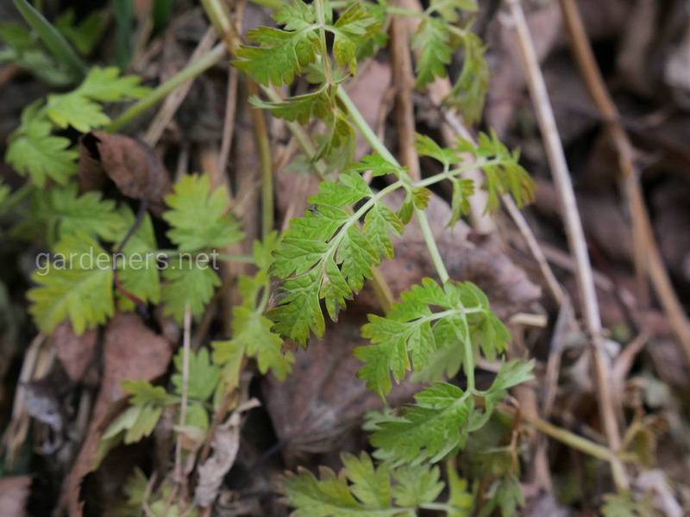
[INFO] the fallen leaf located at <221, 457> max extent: 3.6 cm
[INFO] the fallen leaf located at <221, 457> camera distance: 29.4 cm
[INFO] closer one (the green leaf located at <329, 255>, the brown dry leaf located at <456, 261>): the green leaf
